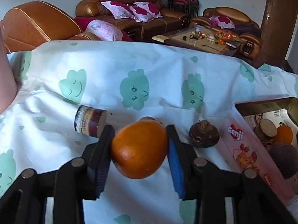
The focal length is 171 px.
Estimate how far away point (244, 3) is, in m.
3.17
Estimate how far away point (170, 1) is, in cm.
375.4
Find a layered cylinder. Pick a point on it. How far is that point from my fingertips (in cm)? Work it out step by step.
Where the fingertips would meet: at (138, 131), depth: about 13.1 cm
Layered cylinder: at (90, 121), depth: about 17.9 cm
Forward = object depth - fingertip depth = 17.9 - 13.1 = 4.8 cm
Right of the fingertips: about -5.2 cm
Down from the fingertips: about 0.2 cm
Total distance = sqrt(forward^2 + right^2 + down^2) = sqrt(4.8^2 + (-5.2)^2 + 0.2^2) = 7.1 cm
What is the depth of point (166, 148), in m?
0.10
